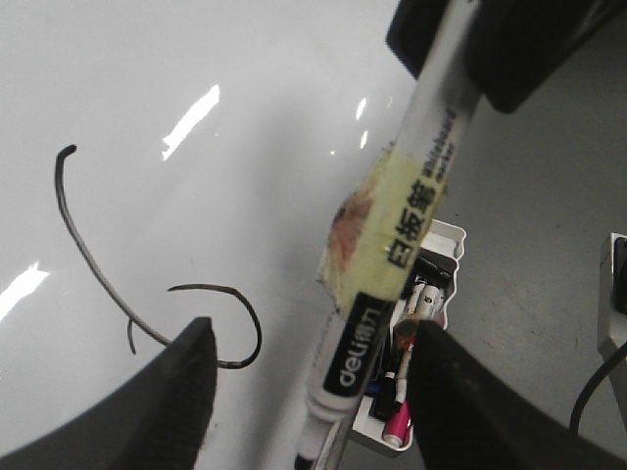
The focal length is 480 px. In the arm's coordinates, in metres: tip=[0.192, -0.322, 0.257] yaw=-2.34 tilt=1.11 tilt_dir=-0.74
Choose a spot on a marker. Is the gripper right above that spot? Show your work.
Marker: pixel (392, 246)
Spot straight below the gripper: (312, 361)
Gap right in the picture ~ 0.018 m
Gap up in the picture ~ 0.013 m
Picture right, in the arm's axes = (cos(yaw), sin(yaw)) = (cos(-2.34), sin(-2.34)) = (-0.696, -0.718)
Picture up, in the arm's axes = (-sin(yaw), cos(yaw)) = (0.718, -0.696)
Move = gap right * picture right + gap up * picture up = 0.018 * (-0.696, -0.718) + 0.013 * (0.718, -0.696) = (-0.003, -0.022) m
Goal = tip + move = (0.192, -0.322) + (-0.003, -0.022) = (0.189, -0.344) m
Distance to move = sqrt((-0.003)**2 + (-0.022)**2) = 0.022 m
Lined up (within 0.02 m)? 0.022 >= 0.02, so no
